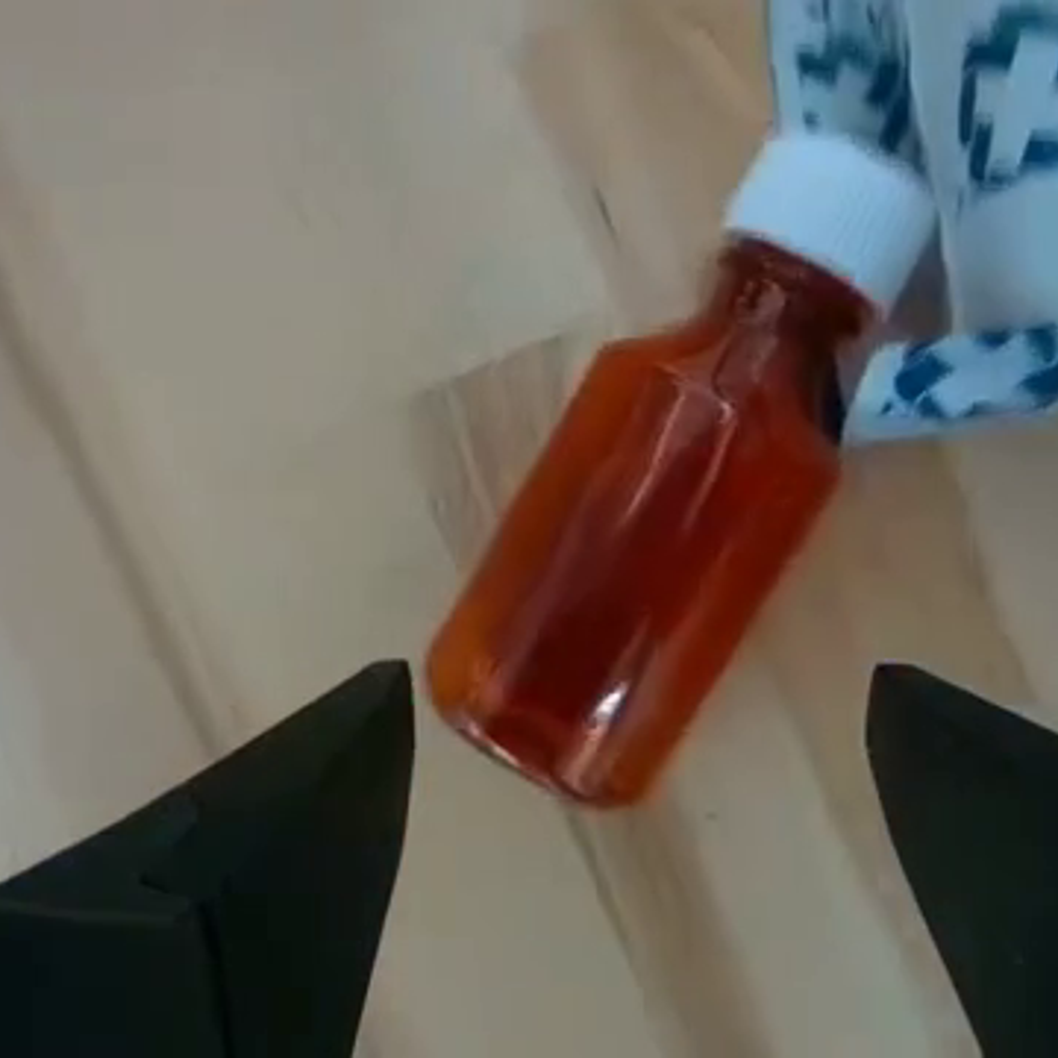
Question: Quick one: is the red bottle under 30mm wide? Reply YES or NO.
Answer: NO

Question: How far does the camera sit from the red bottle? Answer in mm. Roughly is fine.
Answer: 139mm

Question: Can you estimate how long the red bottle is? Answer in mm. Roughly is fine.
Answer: 103mm

